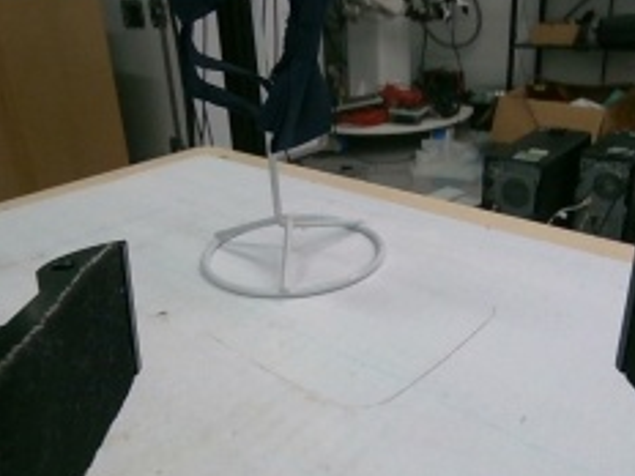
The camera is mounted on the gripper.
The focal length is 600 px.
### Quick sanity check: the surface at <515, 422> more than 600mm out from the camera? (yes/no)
no

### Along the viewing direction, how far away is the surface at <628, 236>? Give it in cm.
174.0

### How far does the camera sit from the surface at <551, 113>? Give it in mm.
2500

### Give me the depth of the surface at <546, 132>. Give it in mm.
1838

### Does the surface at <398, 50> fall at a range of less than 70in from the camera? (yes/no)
no

